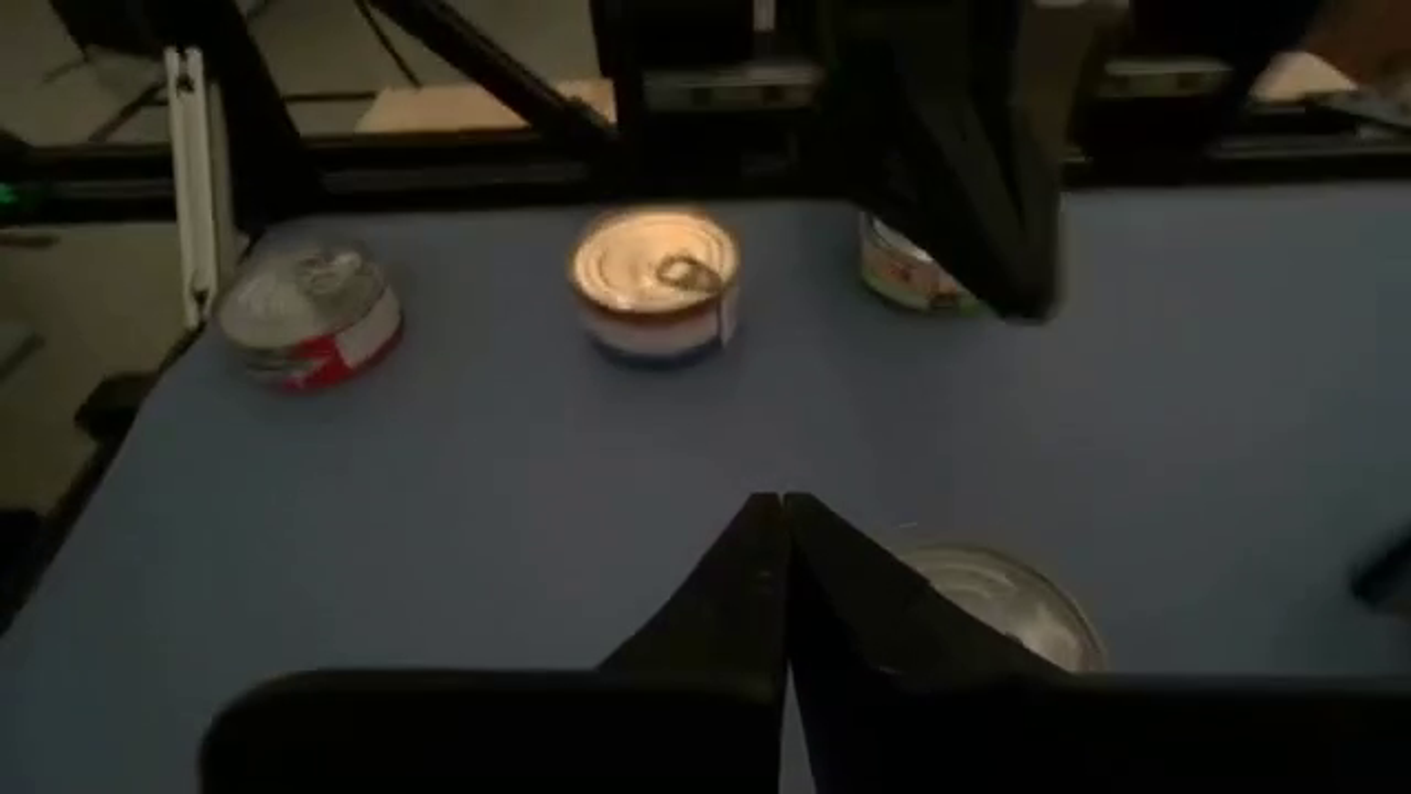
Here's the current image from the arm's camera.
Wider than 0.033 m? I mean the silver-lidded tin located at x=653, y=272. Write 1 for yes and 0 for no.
1

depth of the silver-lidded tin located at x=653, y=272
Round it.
Approximately 0.35 m

